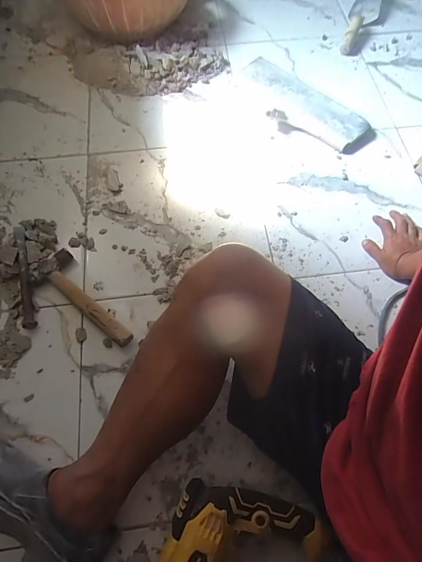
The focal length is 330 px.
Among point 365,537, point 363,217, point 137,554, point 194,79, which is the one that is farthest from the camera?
point 194,79

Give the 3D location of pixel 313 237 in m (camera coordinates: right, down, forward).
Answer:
(0.231, -0.096, 0.730)

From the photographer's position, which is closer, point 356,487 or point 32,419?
point 356,487

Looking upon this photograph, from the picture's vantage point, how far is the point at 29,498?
437 mm

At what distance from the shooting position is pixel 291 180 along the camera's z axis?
2.605ft

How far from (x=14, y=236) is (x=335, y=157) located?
2.515 feet

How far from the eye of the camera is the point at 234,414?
0.489m

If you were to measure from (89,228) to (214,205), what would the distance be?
28.6 cm

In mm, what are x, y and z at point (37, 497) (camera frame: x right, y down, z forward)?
(-235, 296, 437)

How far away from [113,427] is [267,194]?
58.3 cm

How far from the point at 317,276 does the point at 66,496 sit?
57.7cm

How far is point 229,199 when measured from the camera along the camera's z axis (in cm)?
75.8

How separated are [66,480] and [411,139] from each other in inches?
40.79

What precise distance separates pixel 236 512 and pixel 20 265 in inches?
23.75

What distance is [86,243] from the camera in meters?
0.728

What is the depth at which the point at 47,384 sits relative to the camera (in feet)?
1.965

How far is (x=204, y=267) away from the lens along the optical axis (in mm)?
476

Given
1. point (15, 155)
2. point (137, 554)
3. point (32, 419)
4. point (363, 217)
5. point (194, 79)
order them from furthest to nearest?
point (194, 79)
point (15, 155)
point (363, 217)
point (32, 419)
point (137, 554)

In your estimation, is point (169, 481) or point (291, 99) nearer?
point (169, 481)

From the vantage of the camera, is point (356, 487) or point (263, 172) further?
point (263, 172)

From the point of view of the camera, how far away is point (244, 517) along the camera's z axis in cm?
45.2

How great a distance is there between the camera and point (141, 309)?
2.179 ft

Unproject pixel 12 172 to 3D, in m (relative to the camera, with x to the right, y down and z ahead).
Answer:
(-0.475, -0.259, 0.812)
